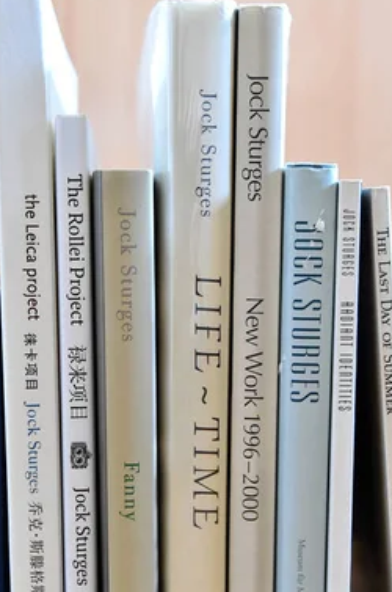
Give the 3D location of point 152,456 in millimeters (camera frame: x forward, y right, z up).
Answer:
(459, -23, -84)

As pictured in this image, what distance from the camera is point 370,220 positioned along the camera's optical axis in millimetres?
470

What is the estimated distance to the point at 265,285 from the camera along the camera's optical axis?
1.52 feet

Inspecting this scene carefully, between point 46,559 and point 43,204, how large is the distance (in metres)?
0.19

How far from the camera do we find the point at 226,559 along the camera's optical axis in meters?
0.47

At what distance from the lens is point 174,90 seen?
18.0 inches

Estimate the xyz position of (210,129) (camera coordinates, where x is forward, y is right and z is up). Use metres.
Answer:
(0.46, 0.01, 0.08)

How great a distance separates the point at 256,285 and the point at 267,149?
70mm

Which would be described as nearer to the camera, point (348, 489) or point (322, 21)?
point (348, 489)

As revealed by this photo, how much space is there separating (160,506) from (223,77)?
23 centimetres

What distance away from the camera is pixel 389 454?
465mm

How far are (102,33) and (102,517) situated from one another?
49cm

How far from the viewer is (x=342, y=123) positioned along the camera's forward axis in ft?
2.71

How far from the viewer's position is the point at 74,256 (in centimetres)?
46

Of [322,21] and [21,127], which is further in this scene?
[322,21]

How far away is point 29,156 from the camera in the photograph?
451 millimetres

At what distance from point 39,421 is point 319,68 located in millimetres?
489

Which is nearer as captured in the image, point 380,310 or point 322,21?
point 380,310

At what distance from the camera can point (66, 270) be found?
0.46 meters

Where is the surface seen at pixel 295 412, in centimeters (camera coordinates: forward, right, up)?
(46, 5, -6)

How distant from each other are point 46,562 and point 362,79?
1.79 feet
